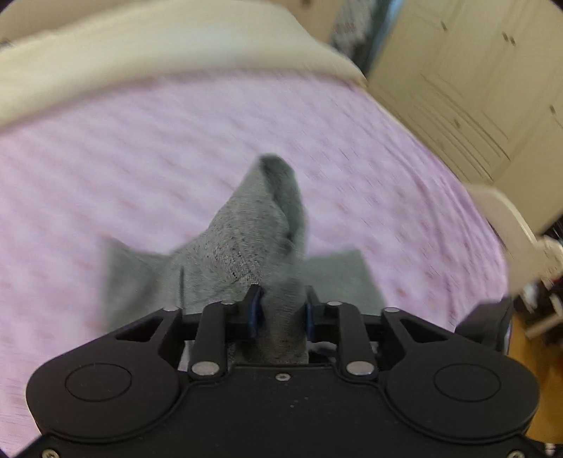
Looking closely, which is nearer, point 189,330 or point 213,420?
point 213,420

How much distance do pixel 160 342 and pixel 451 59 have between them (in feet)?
6.264

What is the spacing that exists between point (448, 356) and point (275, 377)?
0.164 ft

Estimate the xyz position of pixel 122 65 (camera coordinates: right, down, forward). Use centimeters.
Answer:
(-44.9, -45.9, 51.4)

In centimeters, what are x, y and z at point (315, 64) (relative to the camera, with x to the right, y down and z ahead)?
(11.7, -59.9, 80.5)

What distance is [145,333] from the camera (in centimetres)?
8.1

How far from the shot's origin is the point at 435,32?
3.640 feet

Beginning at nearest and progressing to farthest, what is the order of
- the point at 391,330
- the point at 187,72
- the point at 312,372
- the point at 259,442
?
1. the point at 259,442
2. the point at 312,372
3. the point at 391,330
4. the point at 187,72

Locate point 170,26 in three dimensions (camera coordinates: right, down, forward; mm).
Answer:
(-422, -759, 678)

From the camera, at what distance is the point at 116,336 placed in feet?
0.232

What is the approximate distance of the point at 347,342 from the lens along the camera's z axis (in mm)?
74

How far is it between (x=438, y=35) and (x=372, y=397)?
1959mm

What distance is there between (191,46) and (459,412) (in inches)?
34.93

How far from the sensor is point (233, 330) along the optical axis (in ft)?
0.319

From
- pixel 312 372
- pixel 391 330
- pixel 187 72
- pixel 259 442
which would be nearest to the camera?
pixel 259 442

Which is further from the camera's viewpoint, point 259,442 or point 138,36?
point 138,36

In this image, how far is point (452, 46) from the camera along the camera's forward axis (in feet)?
3.488

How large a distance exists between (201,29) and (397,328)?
101.8 centimetres

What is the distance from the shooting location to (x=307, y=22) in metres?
1.787

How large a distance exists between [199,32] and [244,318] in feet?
3.128

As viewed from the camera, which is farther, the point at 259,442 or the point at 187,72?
the point at 187,72

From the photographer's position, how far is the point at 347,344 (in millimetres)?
73

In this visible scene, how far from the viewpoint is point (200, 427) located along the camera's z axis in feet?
0.131
